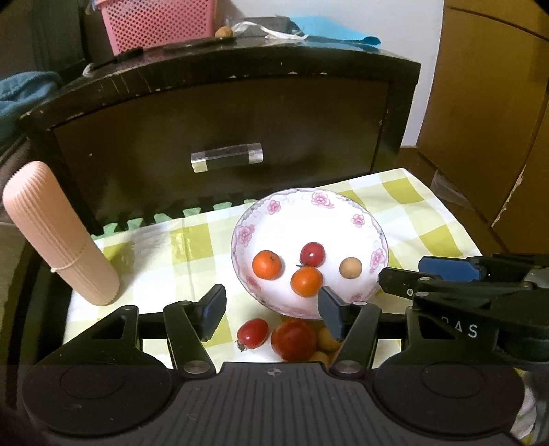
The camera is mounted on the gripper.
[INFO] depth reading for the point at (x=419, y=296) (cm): 10.8
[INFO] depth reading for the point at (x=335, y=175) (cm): 37.8
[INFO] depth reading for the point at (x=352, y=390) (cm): 4.9
